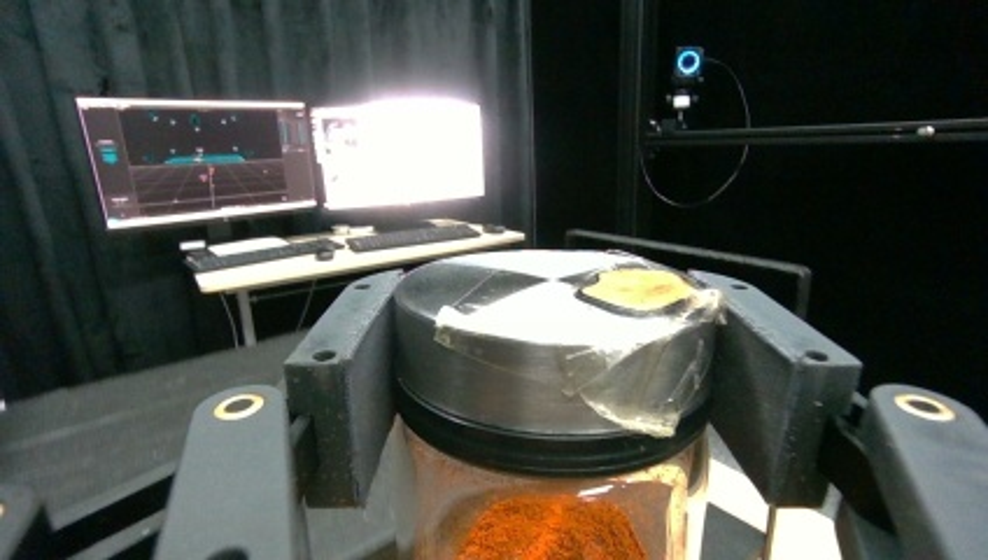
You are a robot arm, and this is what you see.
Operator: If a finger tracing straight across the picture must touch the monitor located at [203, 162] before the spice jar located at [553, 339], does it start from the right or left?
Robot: left
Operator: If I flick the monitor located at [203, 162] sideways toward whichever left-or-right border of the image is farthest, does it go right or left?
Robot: right
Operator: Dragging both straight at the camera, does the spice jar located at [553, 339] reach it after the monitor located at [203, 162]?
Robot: no
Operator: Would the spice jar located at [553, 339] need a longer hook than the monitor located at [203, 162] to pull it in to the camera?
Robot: no
